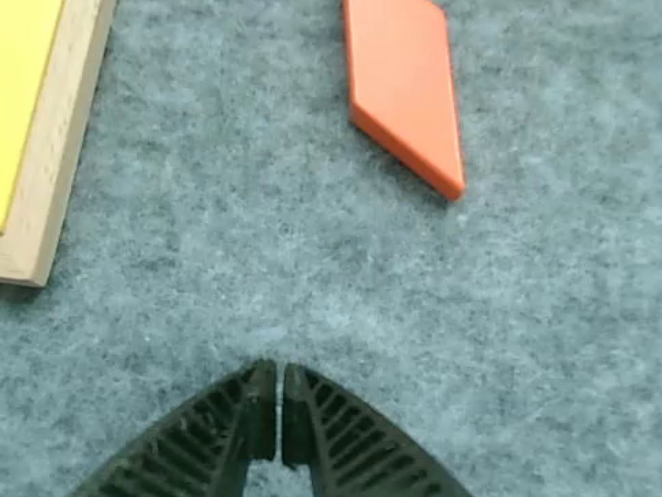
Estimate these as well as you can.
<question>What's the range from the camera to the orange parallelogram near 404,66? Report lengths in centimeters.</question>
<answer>15.5 centimeters</answer>
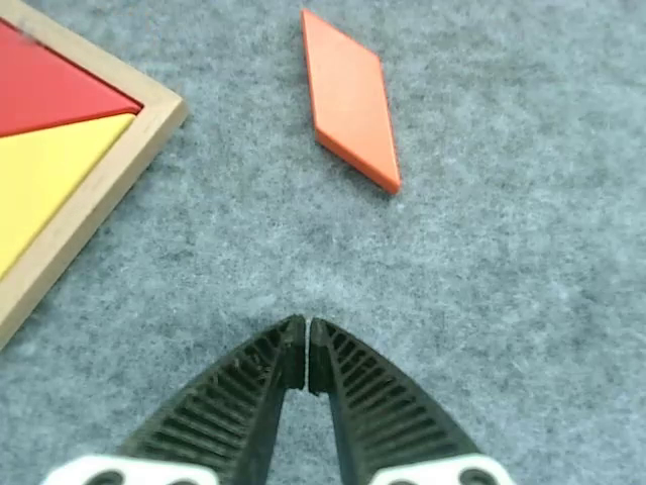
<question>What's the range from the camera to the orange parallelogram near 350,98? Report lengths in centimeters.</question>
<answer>15.5 centimeters</answer>
